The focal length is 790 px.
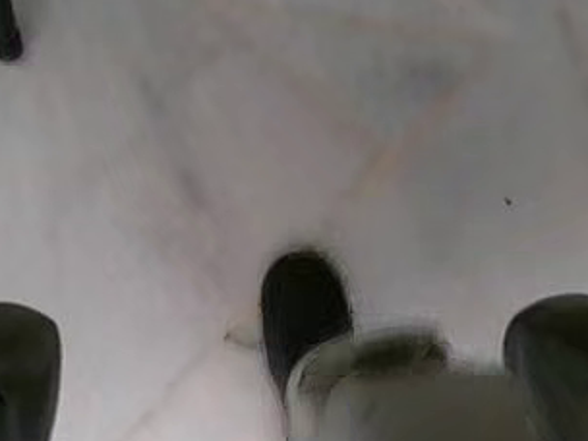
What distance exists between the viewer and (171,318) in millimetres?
611

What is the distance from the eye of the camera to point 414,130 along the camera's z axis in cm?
63.2

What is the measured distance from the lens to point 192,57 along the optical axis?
629 millimetres

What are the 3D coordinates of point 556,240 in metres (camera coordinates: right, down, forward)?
(0.204, 0.017, 0.630)

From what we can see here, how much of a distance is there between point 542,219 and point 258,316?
0.233 meters

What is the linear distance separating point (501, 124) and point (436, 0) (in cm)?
11.0

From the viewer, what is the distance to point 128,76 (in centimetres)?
62.6

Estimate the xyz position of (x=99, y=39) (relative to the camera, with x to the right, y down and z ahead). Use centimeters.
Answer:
(-15.3, -14.2, 62.7)

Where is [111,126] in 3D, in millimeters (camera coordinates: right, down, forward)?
(-143, -73, 622)

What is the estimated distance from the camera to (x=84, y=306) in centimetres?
61.0

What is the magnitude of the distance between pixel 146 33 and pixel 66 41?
6.3 cm

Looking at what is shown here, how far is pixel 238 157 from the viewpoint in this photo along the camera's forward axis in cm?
62.4

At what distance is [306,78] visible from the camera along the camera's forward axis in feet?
2.072

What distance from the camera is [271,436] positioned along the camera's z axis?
60.5cm

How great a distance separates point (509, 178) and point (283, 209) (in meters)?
0.177

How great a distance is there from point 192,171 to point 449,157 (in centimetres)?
20.0

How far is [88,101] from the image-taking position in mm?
623

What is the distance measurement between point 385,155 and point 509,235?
0.114m
